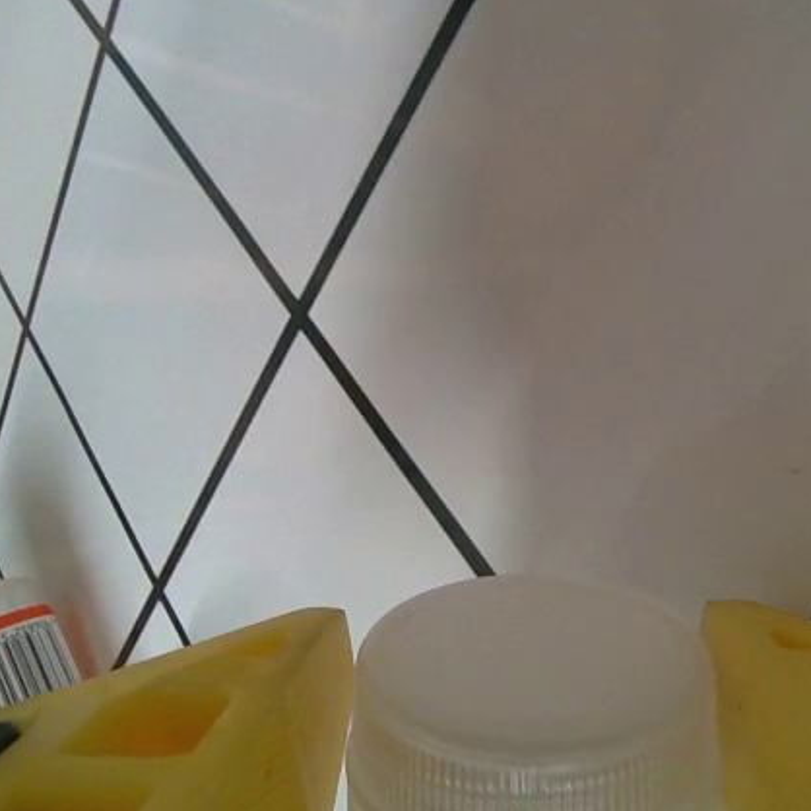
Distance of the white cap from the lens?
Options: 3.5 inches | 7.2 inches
3.5 inches
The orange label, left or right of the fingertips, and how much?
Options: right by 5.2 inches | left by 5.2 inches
left by 5.2 inches
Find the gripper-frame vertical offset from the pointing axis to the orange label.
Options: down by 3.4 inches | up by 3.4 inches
down by 3.4 inches
